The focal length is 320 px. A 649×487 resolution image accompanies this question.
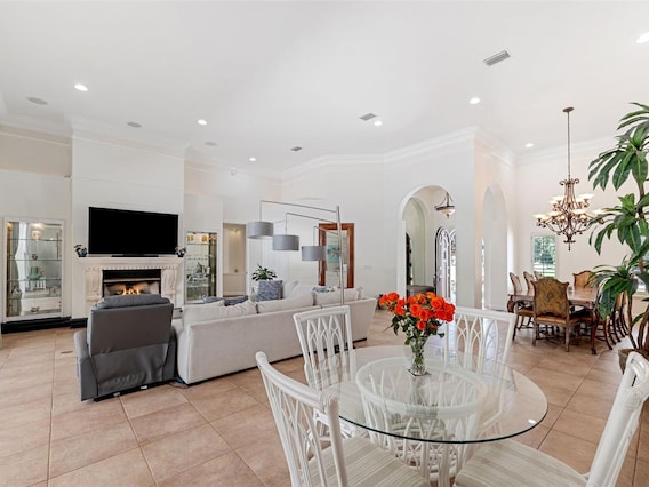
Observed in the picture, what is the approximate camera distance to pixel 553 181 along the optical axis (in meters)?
7.37

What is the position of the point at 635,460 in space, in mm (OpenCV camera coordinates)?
(2179, 1514, 2164)

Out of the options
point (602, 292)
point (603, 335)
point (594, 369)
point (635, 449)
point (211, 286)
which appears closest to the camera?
point (635, 449)

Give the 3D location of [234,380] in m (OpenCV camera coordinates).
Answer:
(-0.99, 1.52, 3.63)

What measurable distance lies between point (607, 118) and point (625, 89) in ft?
4.02

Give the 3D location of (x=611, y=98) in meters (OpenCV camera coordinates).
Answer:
(4.50, -2.26, 4.85)

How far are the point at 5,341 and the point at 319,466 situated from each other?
261 inches

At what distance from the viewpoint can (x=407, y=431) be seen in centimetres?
148

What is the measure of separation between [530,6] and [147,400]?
5299 millimetres

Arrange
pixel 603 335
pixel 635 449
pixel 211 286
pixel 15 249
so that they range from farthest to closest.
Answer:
pixel 211 286
pixel 15 249
pixel 603 335
pixel 635 449

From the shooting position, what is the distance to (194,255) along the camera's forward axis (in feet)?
25.5

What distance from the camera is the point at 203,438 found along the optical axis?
8.33 feet

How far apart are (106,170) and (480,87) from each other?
676cm

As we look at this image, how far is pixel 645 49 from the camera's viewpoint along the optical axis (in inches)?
143

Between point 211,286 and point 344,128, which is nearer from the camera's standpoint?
point 344,128

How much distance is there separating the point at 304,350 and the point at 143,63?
423 centimetres

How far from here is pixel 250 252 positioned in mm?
9194

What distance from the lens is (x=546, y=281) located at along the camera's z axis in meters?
4.65

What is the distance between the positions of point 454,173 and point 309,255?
11.1ft

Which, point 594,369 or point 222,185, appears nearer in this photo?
point 594,369

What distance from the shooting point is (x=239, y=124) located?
6209mm

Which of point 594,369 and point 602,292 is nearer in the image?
point 602,292

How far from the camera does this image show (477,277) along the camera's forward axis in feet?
20.1
